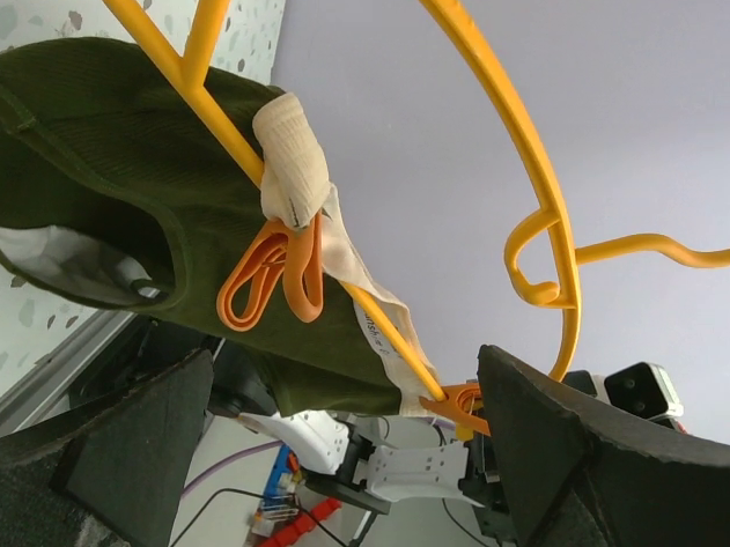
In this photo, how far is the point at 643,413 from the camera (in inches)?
13.29

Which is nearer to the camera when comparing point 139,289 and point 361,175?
point 139,289

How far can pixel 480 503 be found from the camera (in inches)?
18.72

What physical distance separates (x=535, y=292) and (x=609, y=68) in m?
0.481

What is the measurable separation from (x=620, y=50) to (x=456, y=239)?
307mm

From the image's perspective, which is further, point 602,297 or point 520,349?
point 520,349

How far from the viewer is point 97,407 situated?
0.093 m

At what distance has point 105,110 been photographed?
0.154 m

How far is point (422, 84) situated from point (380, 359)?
0.424 metres

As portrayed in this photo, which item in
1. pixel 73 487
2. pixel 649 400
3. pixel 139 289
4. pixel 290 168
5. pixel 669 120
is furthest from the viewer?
pixel 669 120

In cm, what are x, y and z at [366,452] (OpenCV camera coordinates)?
(0.2, 25.8, 64.6)

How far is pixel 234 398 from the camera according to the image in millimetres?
426

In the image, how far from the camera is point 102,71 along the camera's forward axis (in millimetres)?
146

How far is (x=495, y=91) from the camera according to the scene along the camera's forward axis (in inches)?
4.88

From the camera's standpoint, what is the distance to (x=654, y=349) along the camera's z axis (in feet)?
2.335

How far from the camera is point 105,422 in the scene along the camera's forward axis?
85 millimetres

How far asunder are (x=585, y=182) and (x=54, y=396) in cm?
62.9

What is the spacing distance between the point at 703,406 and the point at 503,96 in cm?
87.3

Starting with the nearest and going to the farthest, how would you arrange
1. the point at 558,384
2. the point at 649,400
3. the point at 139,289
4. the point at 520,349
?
the point at 558,384 → the point at 139,289 → the point at 649,400 → the point at 520,349

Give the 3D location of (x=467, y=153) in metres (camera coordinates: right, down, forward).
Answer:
(0.139, -0.162, 0.605)

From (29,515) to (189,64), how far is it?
0.104 m

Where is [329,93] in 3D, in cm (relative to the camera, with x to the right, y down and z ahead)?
(-4.7, -23.9, 59.6)
